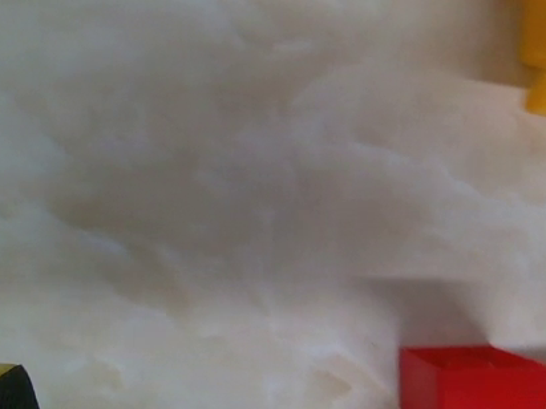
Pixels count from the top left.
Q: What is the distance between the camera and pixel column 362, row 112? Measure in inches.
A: 6.7
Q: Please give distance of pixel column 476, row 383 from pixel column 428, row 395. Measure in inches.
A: 0.5
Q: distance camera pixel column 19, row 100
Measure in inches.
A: 6.3
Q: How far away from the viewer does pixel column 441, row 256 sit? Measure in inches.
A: 6.6
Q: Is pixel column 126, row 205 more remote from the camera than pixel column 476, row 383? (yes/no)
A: yes
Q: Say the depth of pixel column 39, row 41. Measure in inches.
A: 6.4
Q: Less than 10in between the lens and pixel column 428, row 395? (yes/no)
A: yes
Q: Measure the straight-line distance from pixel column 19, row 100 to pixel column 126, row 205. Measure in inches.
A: 1.8
